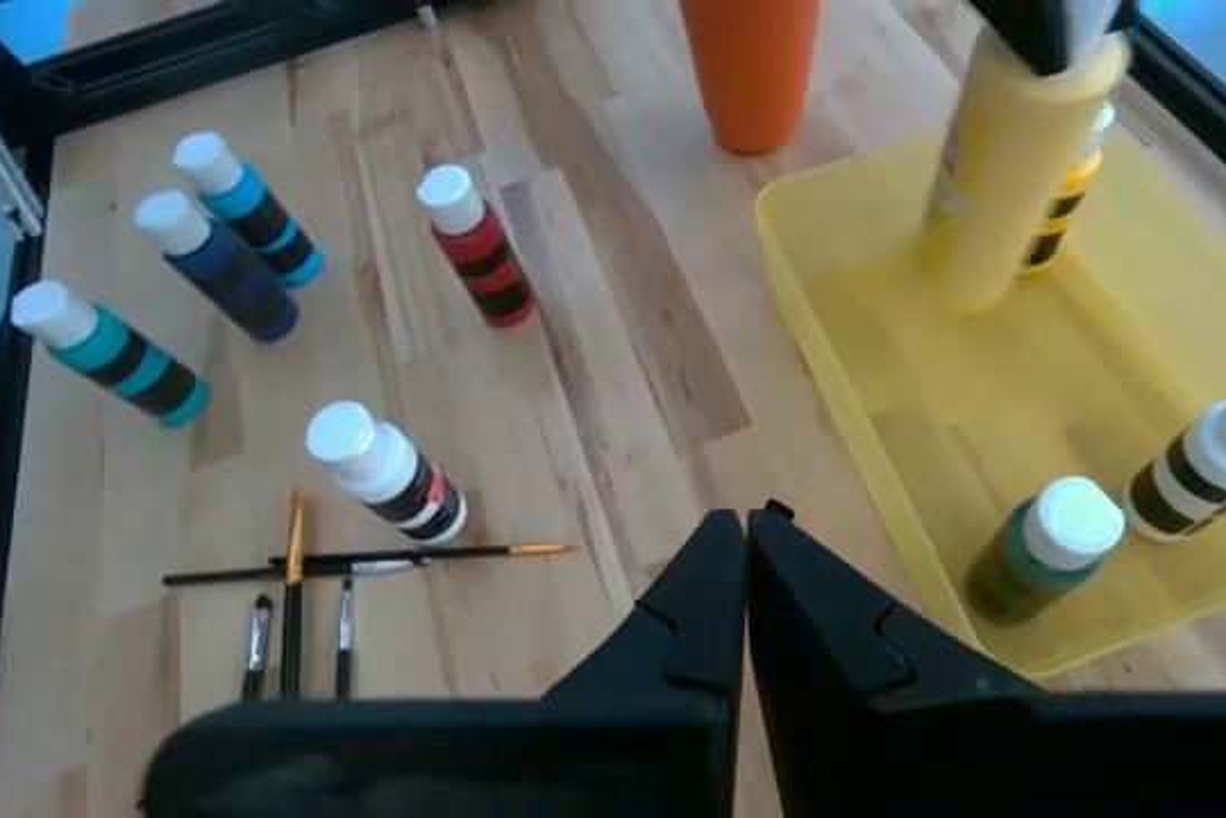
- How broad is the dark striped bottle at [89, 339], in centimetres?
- 3.2 cm
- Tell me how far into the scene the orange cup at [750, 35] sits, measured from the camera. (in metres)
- 0.385 m
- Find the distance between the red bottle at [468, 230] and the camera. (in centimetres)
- 36.8 cm
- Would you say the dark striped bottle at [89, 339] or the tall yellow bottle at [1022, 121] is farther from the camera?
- the dark striped bottle
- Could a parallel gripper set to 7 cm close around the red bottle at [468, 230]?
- yes
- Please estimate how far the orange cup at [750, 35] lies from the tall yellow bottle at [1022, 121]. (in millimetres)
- 184 mm
